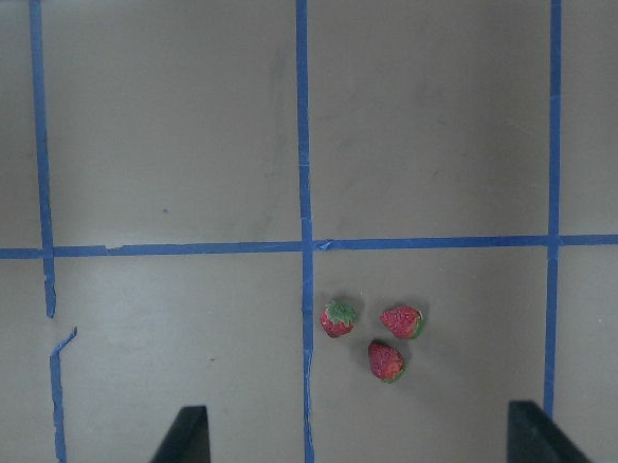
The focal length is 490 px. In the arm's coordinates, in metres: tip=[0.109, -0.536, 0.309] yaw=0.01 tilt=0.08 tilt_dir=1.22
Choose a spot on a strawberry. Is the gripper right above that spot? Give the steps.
Strawberry: at (339, 318)
Where the gripper would land: (325, 290)
Error right in the picture ≈ 0.011 m
Error up in the picture ≈ -0.023 m
Picture right, in the arm's axes = (cos(yaw), sin(yaw)) = (cos(0.01), sin(0.01)) = (1.000, 0.010)
Picture up, in the arm's axes = (-sin(yaw), cos(yaw)) = (-0.010, 1.000)
Move = error right * picture right + error up * picture up = 0.011 * (1.000, 0.010) + (-0.023) * (-0.010, 1.000) = (0.011, -0.023) m
Target = tip + move = (0.109, -0.536) + (0.011, -0.023) = (0.120, -0.559) m
Distance to move = sqrt(0.011^2 + (-0.023)^2) = 0.025 m
Lined up (within 0.02 m)? 0.025 >= 0.02, so no
